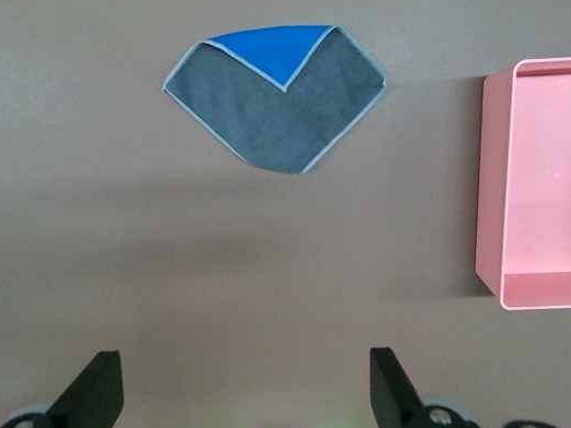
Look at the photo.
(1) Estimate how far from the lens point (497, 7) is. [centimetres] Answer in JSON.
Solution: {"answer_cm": 57.6}
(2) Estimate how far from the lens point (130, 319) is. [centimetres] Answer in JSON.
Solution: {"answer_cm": 69.2}
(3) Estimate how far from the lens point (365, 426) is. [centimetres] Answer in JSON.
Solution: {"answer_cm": 73.0}
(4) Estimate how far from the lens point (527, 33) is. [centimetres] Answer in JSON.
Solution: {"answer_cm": 58.3}
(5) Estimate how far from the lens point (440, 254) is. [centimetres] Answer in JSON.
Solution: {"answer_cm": 65.9}
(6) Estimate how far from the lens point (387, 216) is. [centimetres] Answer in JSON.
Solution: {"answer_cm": 64.6}
